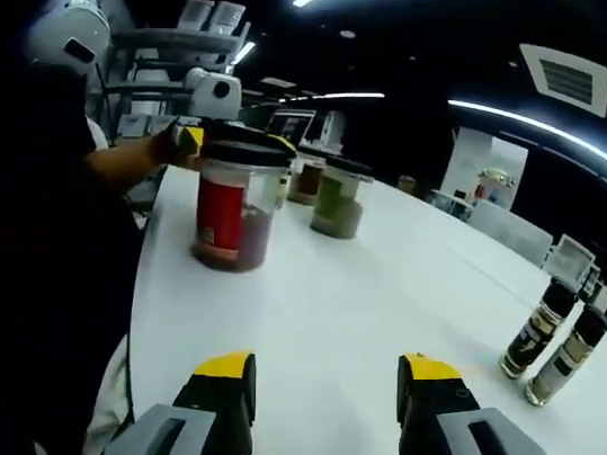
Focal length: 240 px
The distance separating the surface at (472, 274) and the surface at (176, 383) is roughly 0.479 m.
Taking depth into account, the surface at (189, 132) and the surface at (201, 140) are 0.019 m apart.
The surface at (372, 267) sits 0.309 m from the camera.
